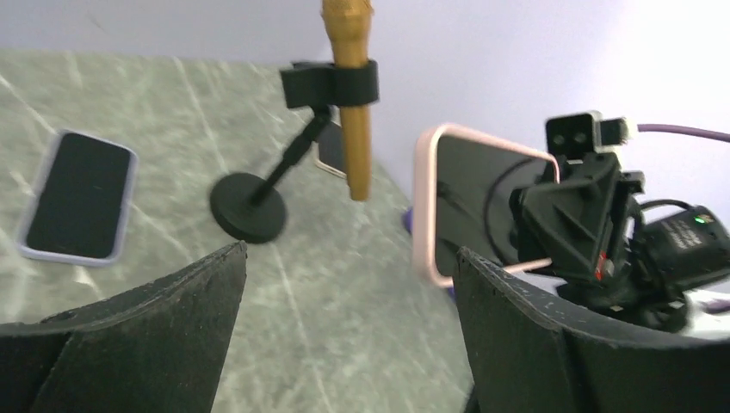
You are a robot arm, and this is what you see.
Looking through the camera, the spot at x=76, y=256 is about 33.0 centimetres away.
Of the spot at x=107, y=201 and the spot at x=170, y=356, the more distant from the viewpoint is the spot at x=107, y=201.
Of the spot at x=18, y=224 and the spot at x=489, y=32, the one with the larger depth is the spot at x=489, y=32.
